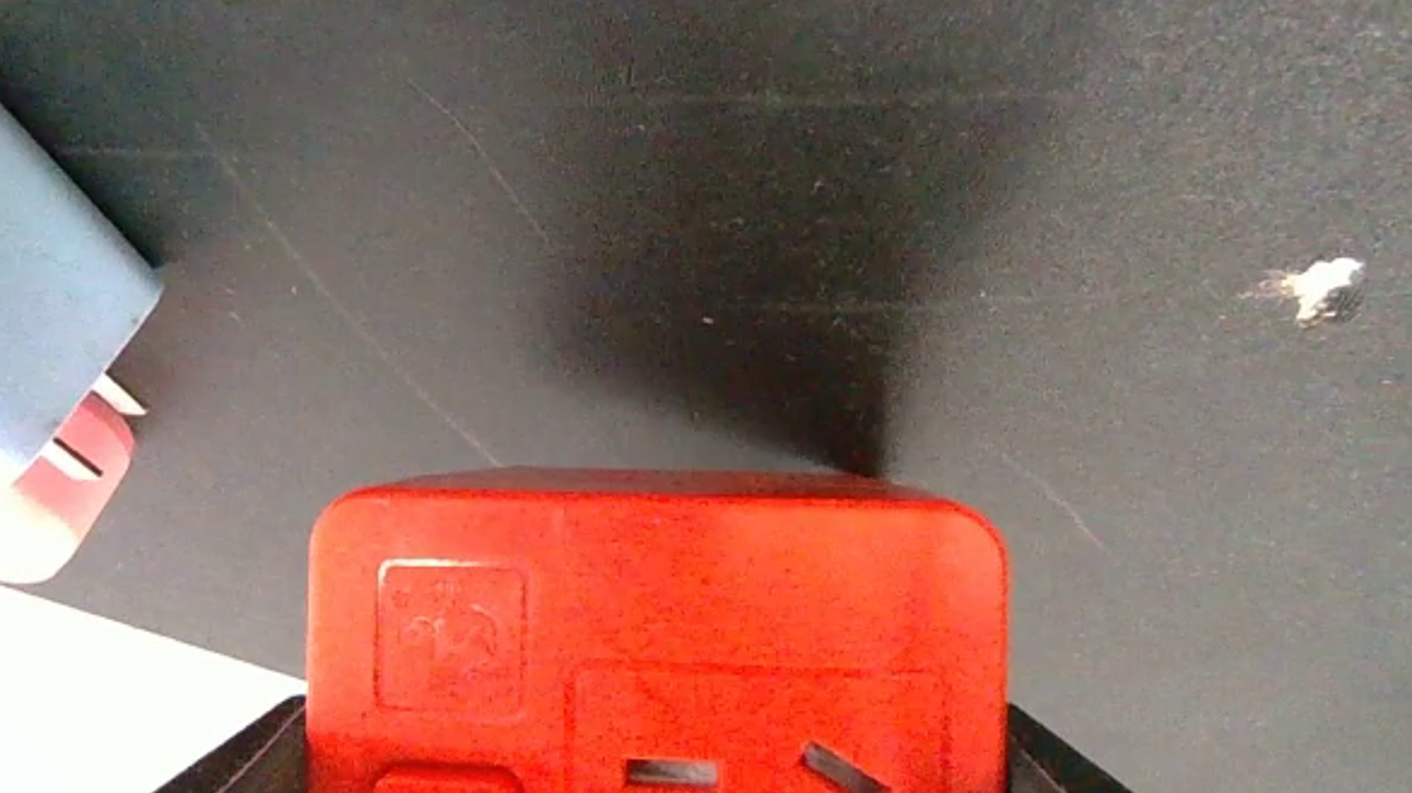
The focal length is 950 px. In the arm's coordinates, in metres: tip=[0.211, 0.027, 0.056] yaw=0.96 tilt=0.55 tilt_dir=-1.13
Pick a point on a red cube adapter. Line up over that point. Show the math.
Red cube adapter: pixel (654, 726)
Where the gripper would land: (762, 380)
Offset right in the image ≈ 0.002 m
Offset up in the image ≈ 0.020 m (measured in the arm's xy plane; from this camera angle, the point appears below the landing spot)
Image right, in the arm's axes = (cos(yaw), sin(yaw)) = (cos(0.96), sin(0.96)) = (0.574, 0.819)
Image up, in the arm's axes = (-sin(yaw), cos(yaw)) = (-0.819, 0.574)
Move = offset right * image right + offset up * image up = 0.002 * (0.574, 0.819) + 0.020 * (-0.819, 0.574) = (-0.015, 0.013) m
Goal = tip + move = (0.211, 0.027) + (-0.015, 0.013) = (0.196, 0.040) m
Distance to move = sqrt((-0.015)^2 + 0.013^2) = 0.01985 m
Lined up already (within 0.02 m)? 0.01985 < 0.02, so yes
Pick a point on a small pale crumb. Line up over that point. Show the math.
Small pale crumb: pixel (1324, 290)
Where the gripper would land: (762, 380)
Offset right in the image ≈ 0.053 m
Offset up in the image ≈ 0.031 m
Image right, in the arm's axes = (cos(yaw), sin(yaw)) = (cos(0.96), sin(0.96)) = (0.574, 0.819)
Image up, in the arm's axes = (-sin(yaw), cos(yaw)) = (-0.819, 0.574)
Move = offset right * image right + offset up * image up = 0.053 * (0.574, 0.819) + 0.031 * (-0.819, 0.574) = (0.005, 0.061) m
Goal = tip + move = (0.211, 0.027) + (0.005, 0.061) = (0.216, 0.088) m
Distance to move = sqrt(0.005^2 + 0.061^2) = 0.061 m
Lined up already (within 0.02 m)? 0.061 >= 0.02, so no
